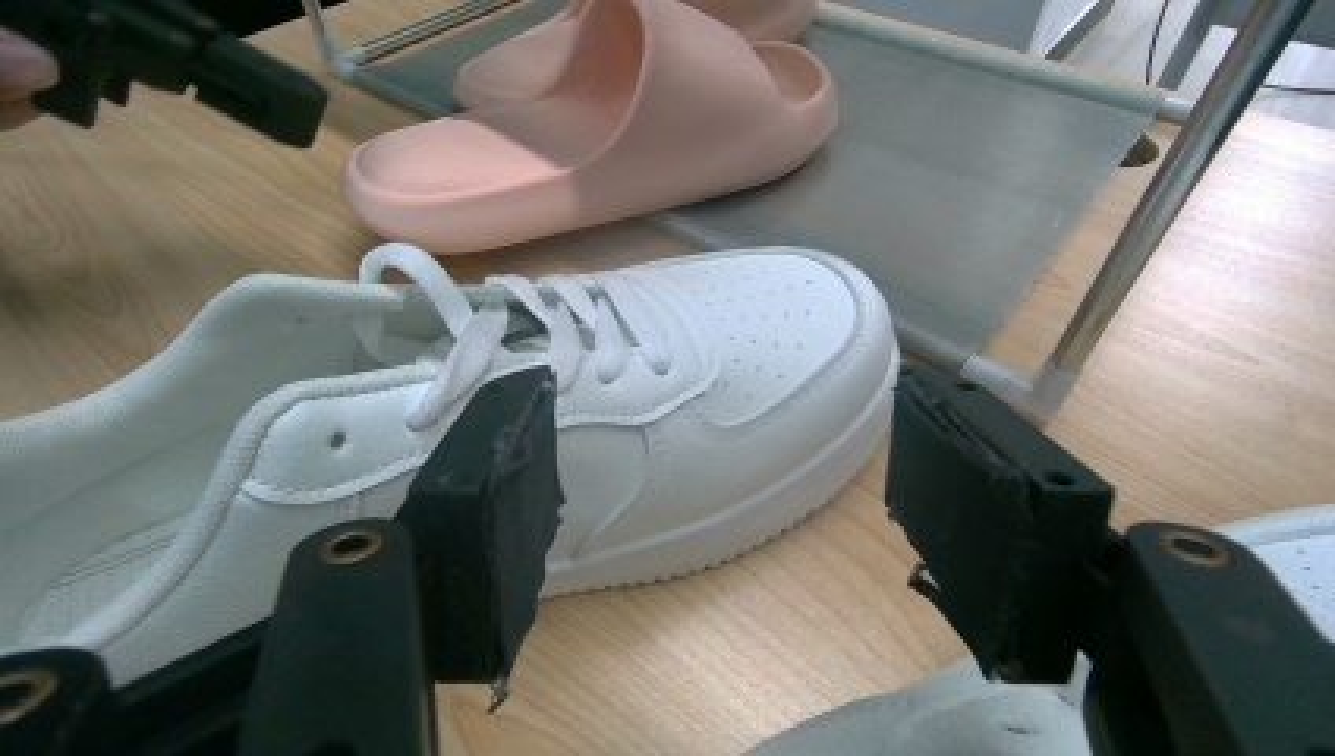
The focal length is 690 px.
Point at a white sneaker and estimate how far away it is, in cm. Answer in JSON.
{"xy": [719, 354], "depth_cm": 19.0}
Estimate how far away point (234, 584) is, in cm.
13.3
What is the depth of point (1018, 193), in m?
0.338
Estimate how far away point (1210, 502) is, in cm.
22.6
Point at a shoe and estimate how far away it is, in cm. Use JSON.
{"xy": [684, 114], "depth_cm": 30.2}
